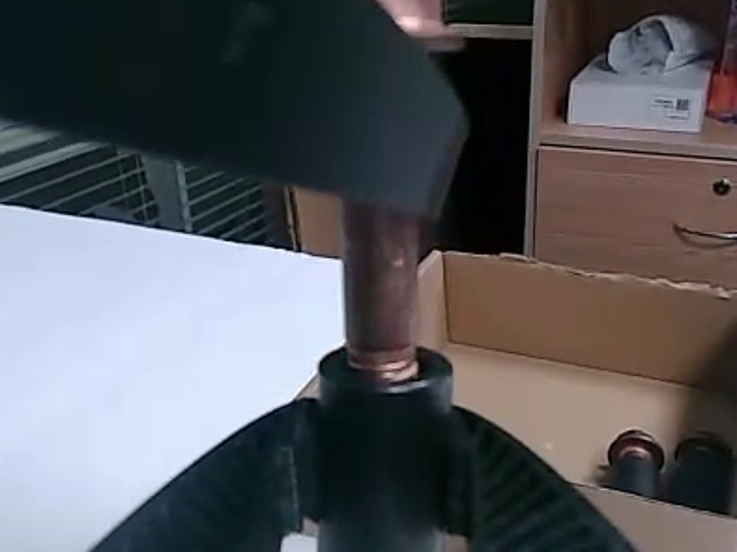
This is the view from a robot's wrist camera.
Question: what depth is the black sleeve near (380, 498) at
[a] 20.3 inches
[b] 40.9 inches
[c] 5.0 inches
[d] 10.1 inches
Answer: c

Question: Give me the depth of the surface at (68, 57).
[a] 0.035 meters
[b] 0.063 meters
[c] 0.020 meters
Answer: b

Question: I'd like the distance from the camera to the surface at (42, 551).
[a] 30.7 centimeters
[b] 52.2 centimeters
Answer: a

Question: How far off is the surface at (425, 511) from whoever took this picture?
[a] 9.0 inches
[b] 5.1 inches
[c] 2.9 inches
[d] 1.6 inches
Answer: b

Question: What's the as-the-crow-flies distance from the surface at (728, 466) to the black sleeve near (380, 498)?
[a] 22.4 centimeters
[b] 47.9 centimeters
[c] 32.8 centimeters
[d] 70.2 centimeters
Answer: a

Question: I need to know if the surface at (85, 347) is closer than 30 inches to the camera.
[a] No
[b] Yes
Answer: b

